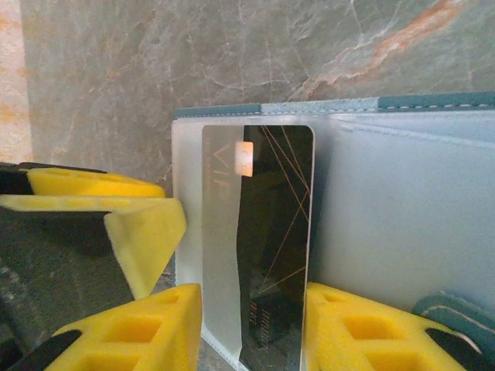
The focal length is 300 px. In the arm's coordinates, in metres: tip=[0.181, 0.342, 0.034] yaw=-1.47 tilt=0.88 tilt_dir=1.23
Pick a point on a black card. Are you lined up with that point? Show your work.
Black card: pixel (274, 232)
Going straight down, the gripper lands at: (262, 291)
Offset right in the picture ≈ 0.006 m
Offset up in the picture ≈ 0.020 m
Picture right, in the arm's axes = (cos(yaw), sin(yaw)) = (cos(-1.47), sin(-1.47)) = (0.101, -0.995)
Picture up, in the arm's axes = (-sin(yaw), cos(yaw)) = (0.995, 0.101)
Move = offset right × picture right + offset up × picture up = 0.006 × (0.101, -0.995) + 0.020 × (0.995, 0.101) = (0.021, -0.004) m
Goal = tip + move = (0.181, 0.342) + (0.021, -0.004) = (0.202, 0.338) m
Distance to move = √(0.021² + (-0.004)²) = 0.021 m
Lined up (within 0.02 m)? 0.021 ≥ 0.02, so no
